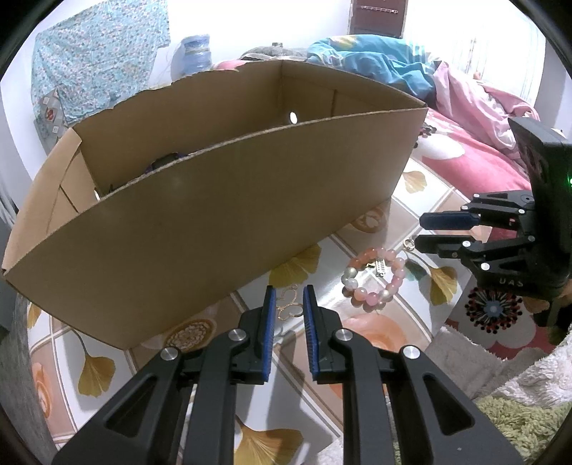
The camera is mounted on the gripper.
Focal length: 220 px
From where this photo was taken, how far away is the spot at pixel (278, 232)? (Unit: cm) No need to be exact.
13 centimeters.
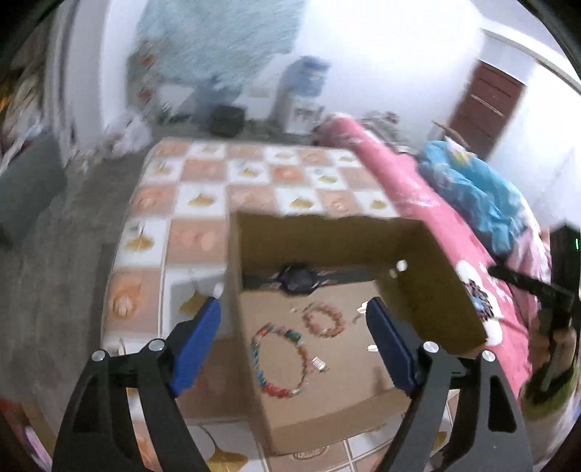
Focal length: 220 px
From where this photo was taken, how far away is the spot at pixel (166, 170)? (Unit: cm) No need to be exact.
41 centimeters.
